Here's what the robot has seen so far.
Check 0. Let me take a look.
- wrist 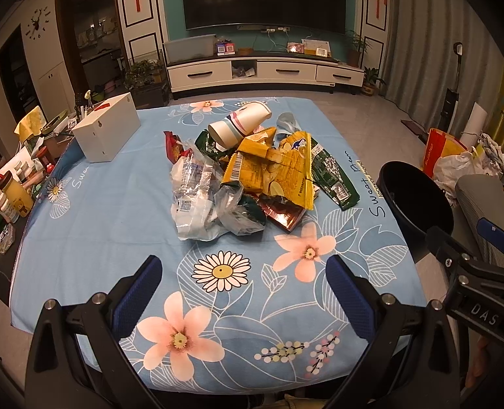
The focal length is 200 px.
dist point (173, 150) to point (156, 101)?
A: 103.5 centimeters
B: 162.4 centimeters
B
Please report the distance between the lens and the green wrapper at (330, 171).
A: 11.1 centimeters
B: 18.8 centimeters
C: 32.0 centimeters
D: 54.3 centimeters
C
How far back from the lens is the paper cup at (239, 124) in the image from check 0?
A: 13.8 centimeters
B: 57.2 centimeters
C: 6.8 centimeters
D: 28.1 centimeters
D
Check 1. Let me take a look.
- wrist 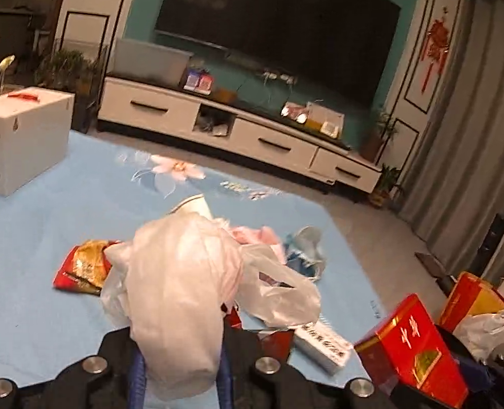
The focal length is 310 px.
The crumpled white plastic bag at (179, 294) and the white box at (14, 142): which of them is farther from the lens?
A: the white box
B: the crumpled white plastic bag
A
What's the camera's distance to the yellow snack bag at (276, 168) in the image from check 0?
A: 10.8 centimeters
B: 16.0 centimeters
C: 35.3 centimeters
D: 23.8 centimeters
D
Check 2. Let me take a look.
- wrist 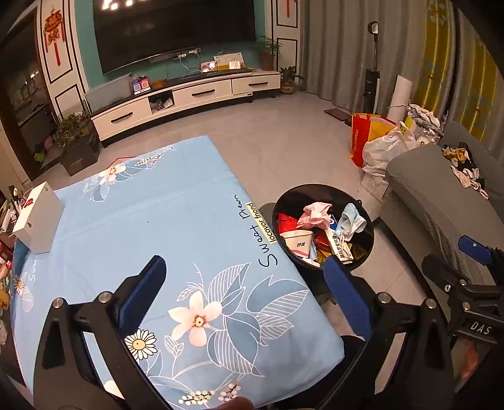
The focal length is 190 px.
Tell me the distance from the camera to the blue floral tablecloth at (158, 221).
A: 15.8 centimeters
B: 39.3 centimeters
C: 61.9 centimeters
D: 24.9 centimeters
B
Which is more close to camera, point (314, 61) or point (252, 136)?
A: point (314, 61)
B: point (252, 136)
B
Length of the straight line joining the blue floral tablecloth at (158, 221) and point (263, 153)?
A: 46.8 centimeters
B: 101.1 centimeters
B
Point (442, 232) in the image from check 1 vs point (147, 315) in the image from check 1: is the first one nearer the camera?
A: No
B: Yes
A
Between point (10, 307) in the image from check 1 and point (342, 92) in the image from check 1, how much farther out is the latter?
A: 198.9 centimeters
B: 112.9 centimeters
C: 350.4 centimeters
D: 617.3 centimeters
A
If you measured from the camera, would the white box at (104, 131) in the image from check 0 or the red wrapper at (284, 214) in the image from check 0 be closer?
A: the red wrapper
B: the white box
A
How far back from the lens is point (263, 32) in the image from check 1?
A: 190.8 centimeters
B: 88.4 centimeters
A
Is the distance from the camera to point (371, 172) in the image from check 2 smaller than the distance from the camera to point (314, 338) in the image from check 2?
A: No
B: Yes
A
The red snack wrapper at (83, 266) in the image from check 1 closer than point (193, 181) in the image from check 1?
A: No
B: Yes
B
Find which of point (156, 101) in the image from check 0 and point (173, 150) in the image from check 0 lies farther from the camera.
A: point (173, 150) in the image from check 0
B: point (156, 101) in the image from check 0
B
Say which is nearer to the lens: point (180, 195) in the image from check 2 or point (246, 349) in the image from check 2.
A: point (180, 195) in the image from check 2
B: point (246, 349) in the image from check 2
B
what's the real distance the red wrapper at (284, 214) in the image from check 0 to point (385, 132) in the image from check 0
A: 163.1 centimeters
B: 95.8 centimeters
A
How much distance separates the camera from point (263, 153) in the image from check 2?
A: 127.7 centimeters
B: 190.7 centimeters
A
